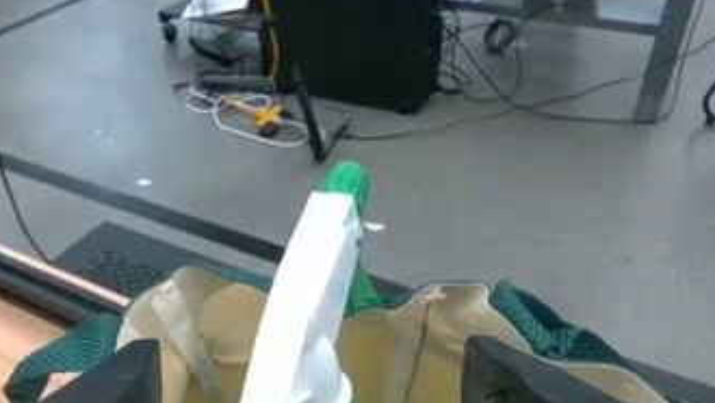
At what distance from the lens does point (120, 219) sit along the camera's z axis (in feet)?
6.52

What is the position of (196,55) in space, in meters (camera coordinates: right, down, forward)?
(-0.705, -0.630, 2.999)

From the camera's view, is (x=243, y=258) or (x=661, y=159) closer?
(x=243, y=258)

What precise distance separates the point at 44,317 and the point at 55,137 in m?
2.20

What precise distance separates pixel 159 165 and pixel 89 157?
0.845 feet

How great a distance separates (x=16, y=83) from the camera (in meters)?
2.77

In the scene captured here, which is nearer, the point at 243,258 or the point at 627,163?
the point at 243,258

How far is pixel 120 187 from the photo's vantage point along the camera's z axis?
213.3cm

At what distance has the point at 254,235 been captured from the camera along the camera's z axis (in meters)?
1.95

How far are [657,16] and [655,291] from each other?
1206 mm

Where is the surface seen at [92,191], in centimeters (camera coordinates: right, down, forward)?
(-83.4, -3.2, 210.5)

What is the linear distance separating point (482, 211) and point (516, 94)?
0.79 meters

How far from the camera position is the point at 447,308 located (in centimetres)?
20.6

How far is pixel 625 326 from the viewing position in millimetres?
1693

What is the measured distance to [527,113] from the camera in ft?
8.47

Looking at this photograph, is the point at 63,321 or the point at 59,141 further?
the point at 59,141

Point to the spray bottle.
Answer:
[310, 319]

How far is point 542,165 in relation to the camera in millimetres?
2290
